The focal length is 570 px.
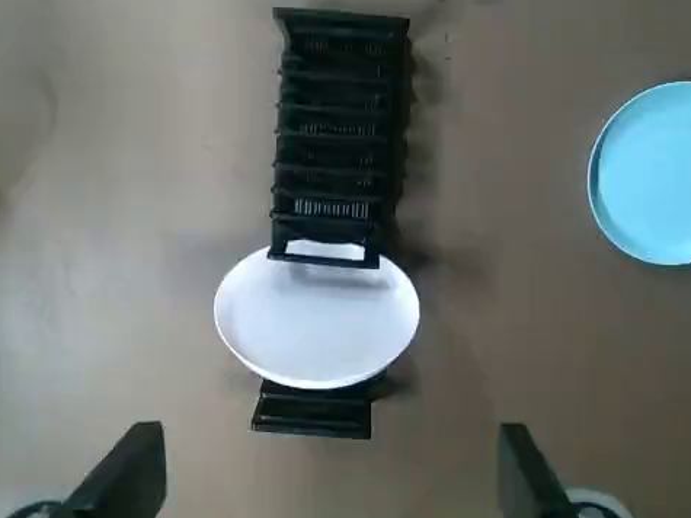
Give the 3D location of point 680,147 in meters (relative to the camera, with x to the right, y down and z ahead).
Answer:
(0.342, -0.114, 0.555)

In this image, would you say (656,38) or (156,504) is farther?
(656,38)

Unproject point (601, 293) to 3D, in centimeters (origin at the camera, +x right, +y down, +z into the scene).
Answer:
(27.5, 3.6, 59.5)

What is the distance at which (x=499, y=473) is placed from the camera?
0.138m

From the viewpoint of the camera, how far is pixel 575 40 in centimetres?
53.8

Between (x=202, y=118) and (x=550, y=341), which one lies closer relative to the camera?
(x=202, y=118)

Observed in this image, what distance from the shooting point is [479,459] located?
644 mm

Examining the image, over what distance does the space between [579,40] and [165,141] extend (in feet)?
1.411

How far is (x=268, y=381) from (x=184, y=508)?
0.714 feet

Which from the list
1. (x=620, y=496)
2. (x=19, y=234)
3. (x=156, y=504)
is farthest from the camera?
(x=620, y=496)

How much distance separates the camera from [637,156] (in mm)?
559

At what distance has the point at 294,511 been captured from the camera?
0.669 m

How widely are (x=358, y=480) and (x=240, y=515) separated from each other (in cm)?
14.5

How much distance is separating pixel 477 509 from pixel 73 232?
548mm

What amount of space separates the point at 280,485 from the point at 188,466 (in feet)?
0.351

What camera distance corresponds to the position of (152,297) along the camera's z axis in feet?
2.025

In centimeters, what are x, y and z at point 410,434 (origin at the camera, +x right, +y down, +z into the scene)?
(7.4, 19.7, 64.1)

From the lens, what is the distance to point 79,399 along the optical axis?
648mm

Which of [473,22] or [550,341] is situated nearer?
[473,22]

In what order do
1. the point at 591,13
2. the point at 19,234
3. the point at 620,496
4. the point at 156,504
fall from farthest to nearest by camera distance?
the point at 620,496
the point at 19,234
the point at 591,13
the point at 156,504

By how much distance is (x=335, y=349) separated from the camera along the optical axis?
1.632ft

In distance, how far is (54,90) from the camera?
57.2 cm

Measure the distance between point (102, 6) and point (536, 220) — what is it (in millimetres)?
488
